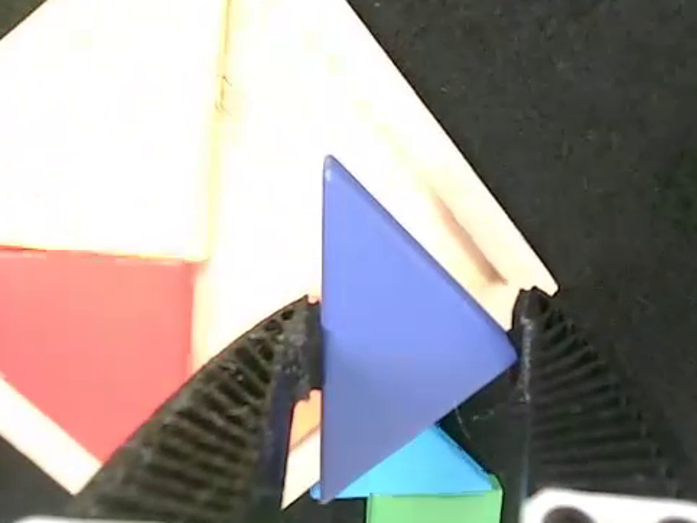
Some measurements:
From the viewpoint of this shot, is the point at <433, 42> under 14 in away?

Yes

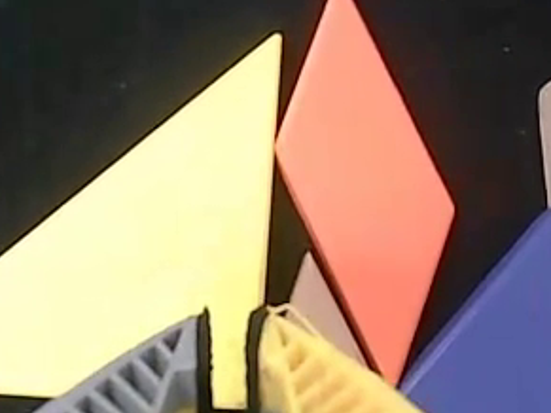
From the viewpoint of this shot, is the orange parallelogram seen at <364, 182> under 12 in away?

Yes

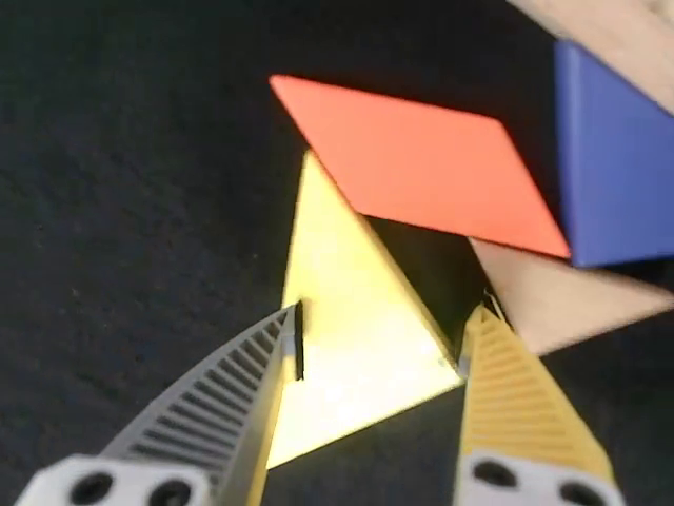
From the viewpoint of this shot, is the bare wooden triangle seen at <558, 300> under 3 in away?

No

